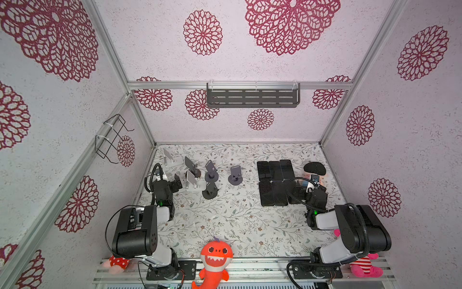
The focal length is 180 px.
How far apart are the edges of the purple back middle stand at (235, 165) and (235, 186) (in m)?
0.132
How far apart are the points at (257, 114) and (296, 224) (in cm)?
66.8
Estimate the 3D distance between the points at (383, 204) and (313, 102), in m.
0.627
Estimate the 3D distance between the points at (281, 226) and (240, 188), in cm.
28.8
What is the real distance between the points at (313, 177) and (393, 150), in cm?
33.6
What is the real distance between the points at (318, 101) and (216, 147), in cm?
68.2
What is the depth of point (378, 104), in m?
0.820
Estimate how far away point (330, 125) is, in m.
1.150
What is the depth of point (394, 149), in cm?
74.7
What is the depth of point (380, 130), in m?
0.813
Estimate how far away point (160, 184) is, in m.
0.736
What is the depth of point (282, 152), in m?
1.192
